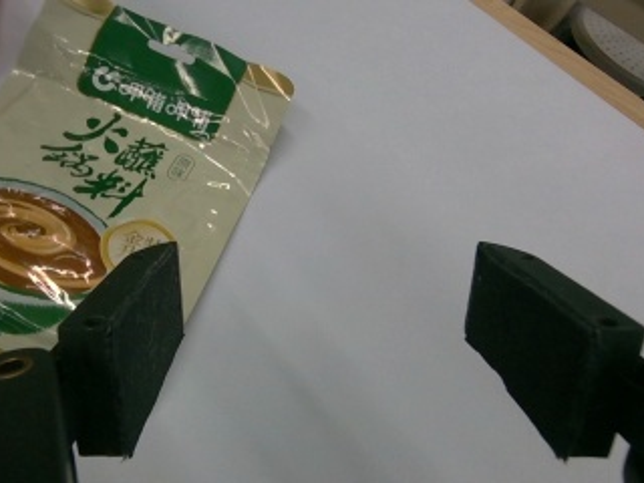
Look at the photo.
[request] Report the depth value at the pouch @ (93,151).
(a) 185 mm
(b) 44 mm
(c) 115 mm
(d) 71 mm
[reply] (a) 185 mm
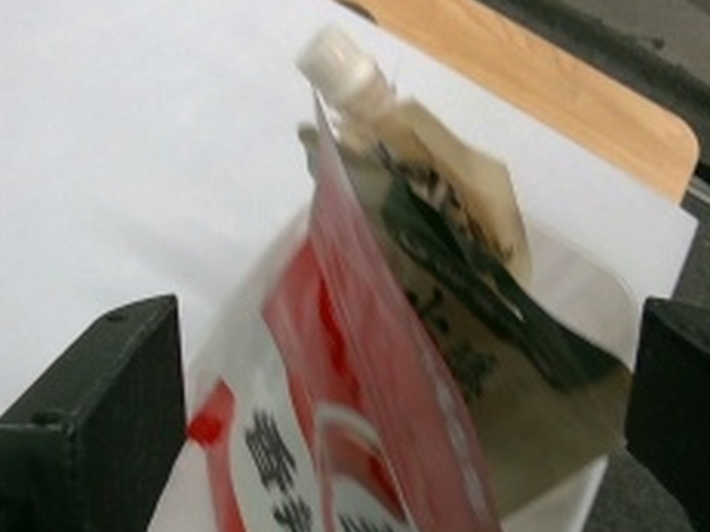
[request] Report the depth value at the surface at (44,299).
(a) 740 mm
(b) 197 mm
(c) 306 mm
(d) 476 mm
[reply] (c) 306 mm
